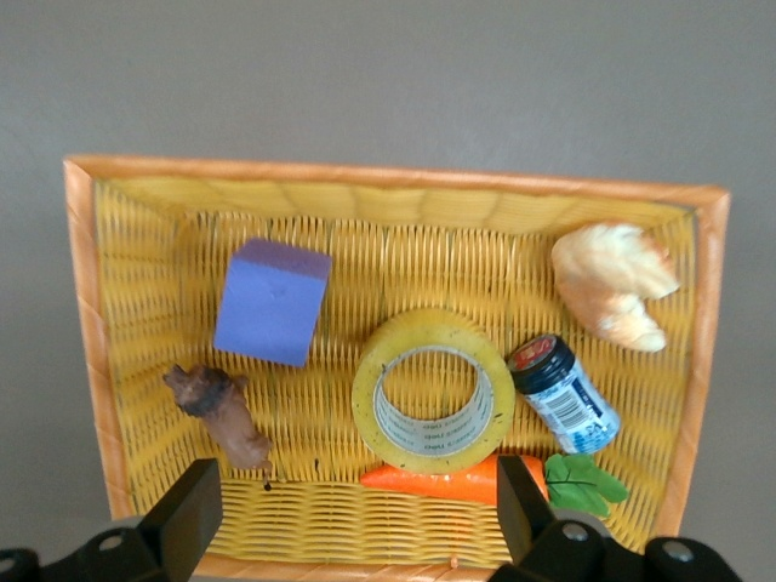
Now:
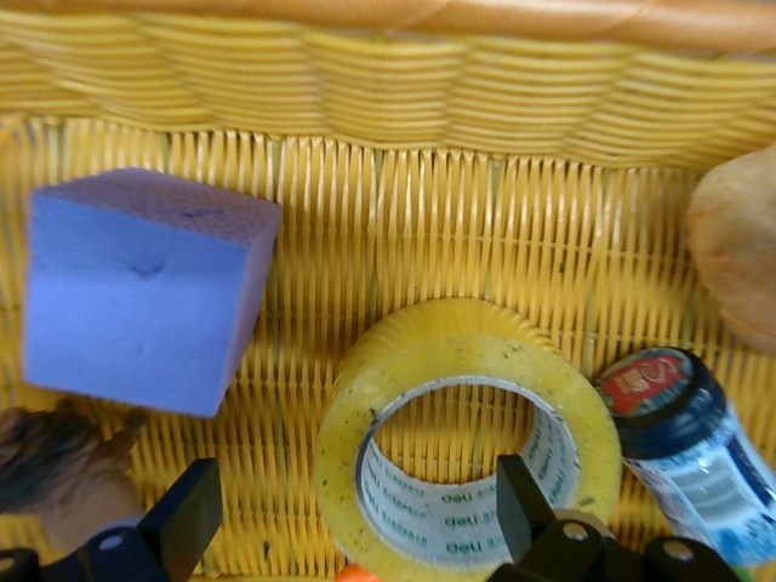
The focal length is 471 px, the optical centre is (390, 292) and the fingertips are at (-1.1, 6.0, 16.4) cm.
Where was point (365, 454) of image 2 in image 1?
[379, 389]
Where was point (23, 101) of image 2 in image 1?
[199, 205]
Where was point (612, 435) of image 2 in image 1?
[509, 377]
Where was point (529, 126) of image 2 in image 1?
[464, 216]
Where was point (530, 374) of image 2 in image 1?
[464, 344]
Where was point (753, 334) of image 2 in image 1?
[585, 324]
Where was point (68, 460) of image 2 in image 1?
[226, 391]
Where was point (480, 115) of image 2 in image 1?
[438, 212]
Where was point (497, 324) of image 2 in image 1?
[453, 321]
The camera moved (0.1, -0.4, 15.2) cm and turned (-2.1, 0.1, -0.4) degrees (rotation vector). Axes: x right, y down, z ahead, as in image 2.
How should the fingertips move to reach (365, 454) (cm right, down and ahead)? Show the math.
Match in image 1: (379, 389)
Lens distortion: small
Corrected for the turn = (379, 389) rotated by (2.1, -0.1, 0.4) degrees = (378, 371)
Parallax in y = 371 - 454 = -83 px
Pixels from centre = 371 - 292 = 79 px
Depth = (focal length * move down - pixels from centre * move ahead) / parallax = (471 * (-0.4) - 79 * 15.2) / (-83) = (-188.4 - 1200.8) / (-83) = -1389.2 / (-83) = 16.7 cm
Right of the camera = (x - centre x) * depth / focal length = (365 - 390) * 16.7 / 471 = -0.9 cm
Down from the camera = (y - centre y) * depth / focal length = (454 - 292) * 16.7 / 471 = 5.7 cm
From the fingertips = (right, down, depth) - fingertips = (-0.9, 5.7, 16.7) - (-1.1, 6.0, 16.4) = (0.2, -0.3, 0.3) cm
Between the fingers? yes
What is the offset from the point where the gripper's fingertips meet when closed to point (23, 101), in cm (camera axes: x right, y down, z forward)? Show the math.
Match in image 1: (199, 205)
Lens distortion: small
Corrected for the turn = (199, 205) rotated by (2.1, -0.1, 0.4) degrees = (197, 186)
Parallax in x = 197 - 23 = 174 px
Pixels from centre = 197 - 390 = -193 px
Depth = (focal length * move right - pixels from centre * move ahead) / parallax = (471 * 0.1 - (-193) * 15.2) / 174 = (47.1 - (-2933.6)) / 174 = 2980.7 / 174 = 17.1 cm
Right of the camera ~ -13.5 cm
Down from the camera ~ -7.0 cm
From the fingertips = (right, down, depth) - fingertips = (-13.5, -7.0, 17.1) - (-1.1, 6.0, 16.4) = (-12.4, -13.0, 0.7) cm
Between the fingers? no
